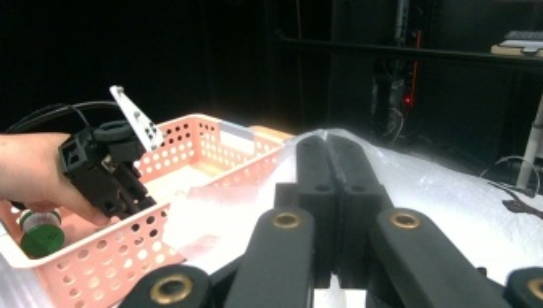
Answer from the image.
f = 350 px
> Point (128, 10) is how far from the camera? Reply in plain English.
Estimated at 4.0 ft.
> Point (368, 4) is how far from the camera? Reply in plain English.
Estimated at 5.0 ft.
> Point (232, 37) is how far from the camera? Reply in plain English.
Estimated at 5.1 ft.
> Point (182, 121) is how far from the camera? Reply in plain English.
Estimated at 1.9 ft.
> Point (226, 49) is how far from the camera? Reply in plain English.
Estimated at 5.1 ft.
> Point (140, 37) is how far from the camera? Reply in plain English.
Estimated at 4.2 ft.
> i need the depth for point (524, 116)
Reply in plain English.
Looks like 4.8 ft.
